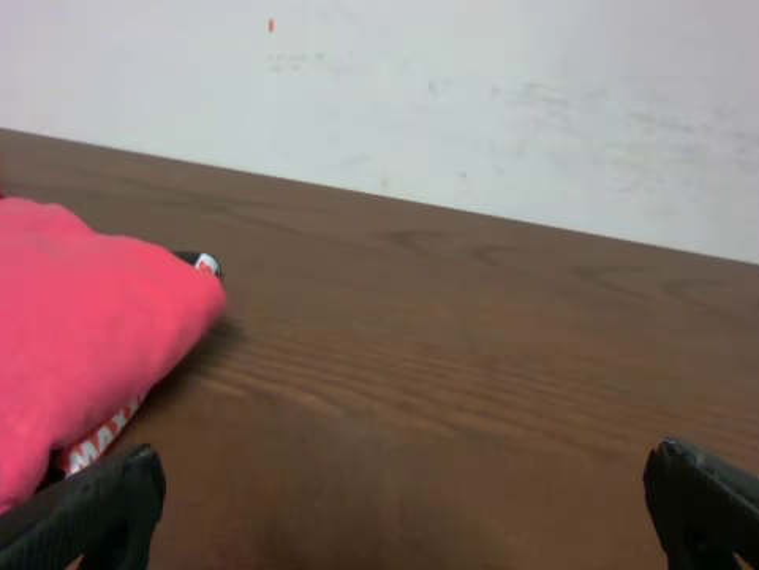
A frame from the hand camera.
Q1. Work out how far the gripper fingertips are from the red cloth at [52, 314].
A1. The separation between the fingertips and the red cloth measures 9.2 inches.

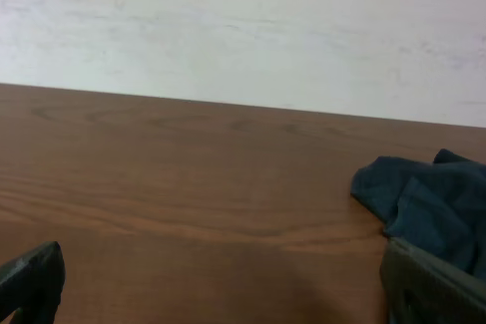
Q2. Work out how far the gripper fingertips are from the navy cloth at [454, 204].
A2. The separation between the fingertips and the navy cloth measures 14.0 inches.

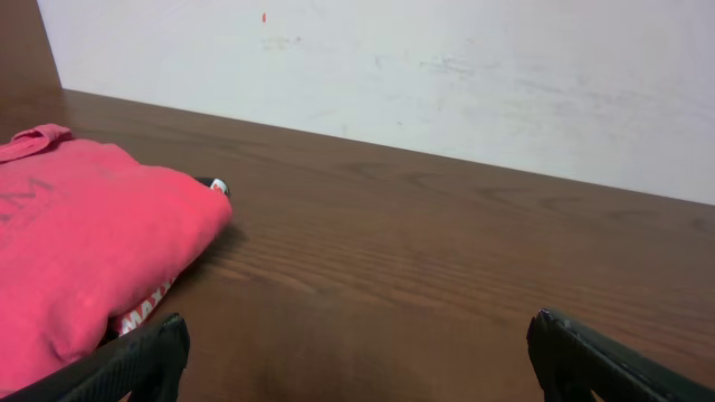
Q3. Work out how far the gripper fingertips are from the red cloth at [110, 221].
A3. The separation between the fingertips and the red cloth measures 9.2 inches.

